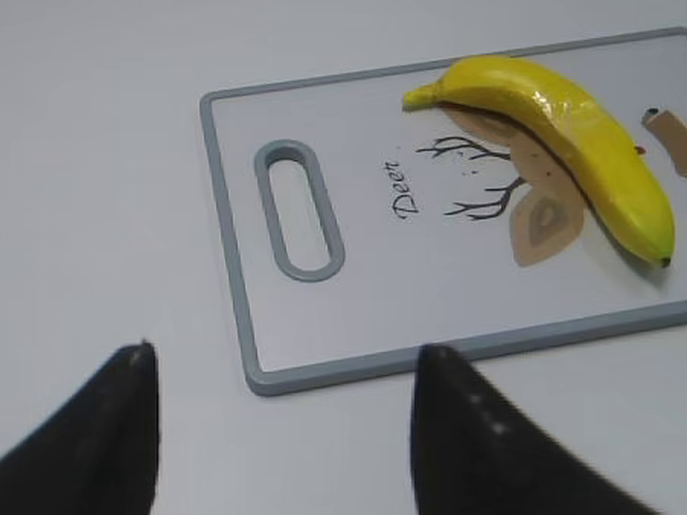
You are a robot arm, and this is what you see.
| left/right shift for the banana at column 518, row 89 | 149 millimeters right. |
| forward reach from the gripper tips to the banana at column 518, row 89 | 360 millimeters. |
